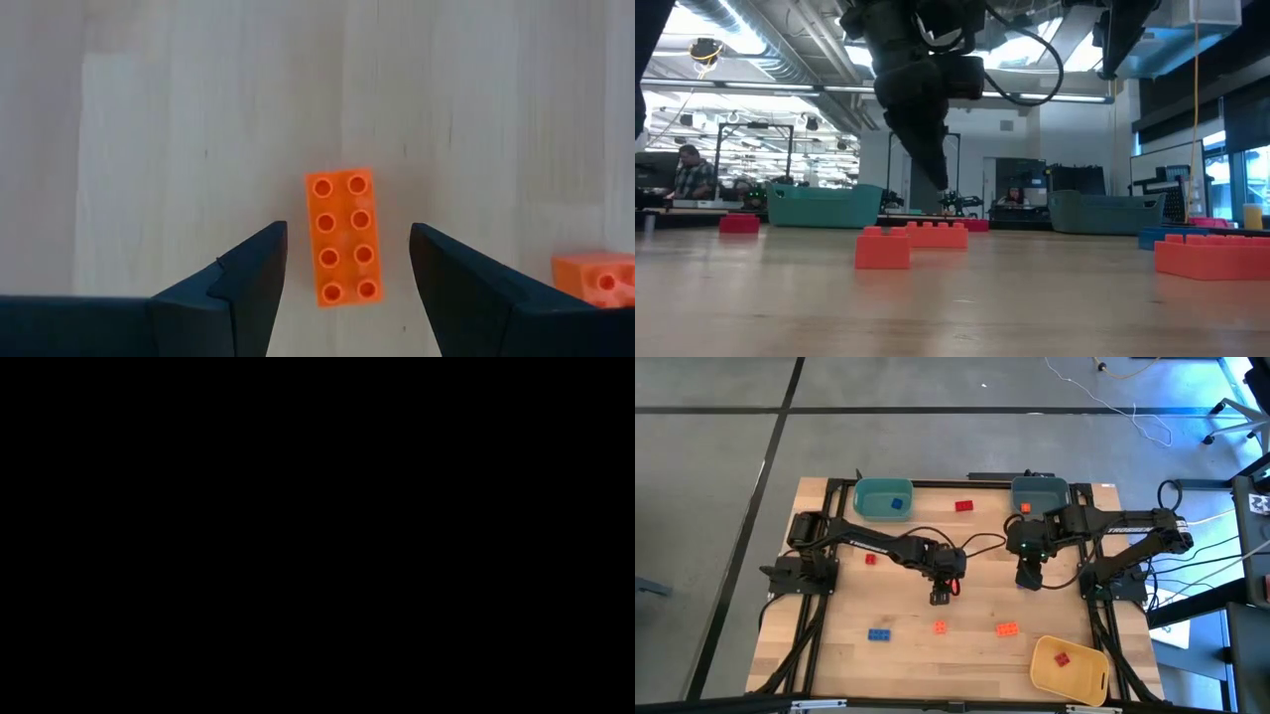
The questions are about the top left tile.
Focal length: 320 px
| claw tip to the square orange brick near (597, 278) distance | 13.0 centimeters. |
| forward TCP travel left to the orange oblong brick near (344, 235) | 3.7 centimeters. |
